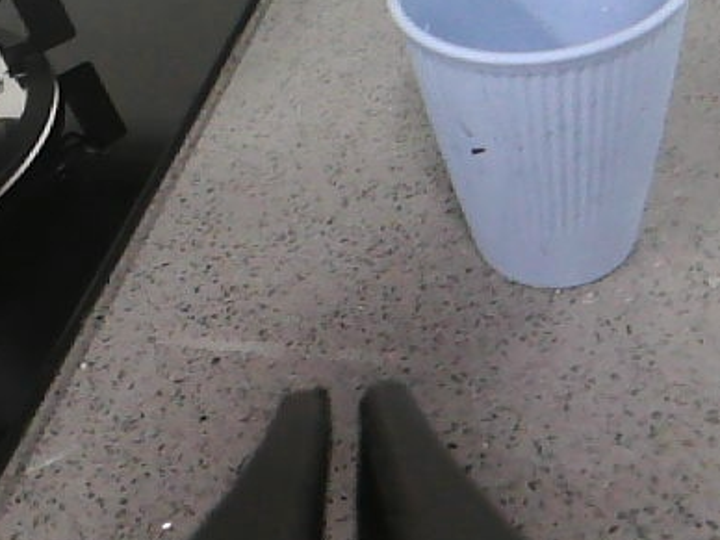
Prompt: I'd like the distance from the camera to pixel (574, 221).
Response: 27.5cm

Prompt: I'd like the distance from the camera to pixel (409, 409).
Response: 10.6cm

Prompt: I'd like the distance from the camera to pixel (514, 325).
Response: 30.3cm

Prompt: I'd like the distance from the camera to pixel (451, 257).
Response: 32.7cm

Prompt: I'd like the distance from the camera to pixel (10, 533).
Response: 28.9cm

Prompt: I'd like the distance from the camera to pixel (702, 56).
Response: 37.1cm

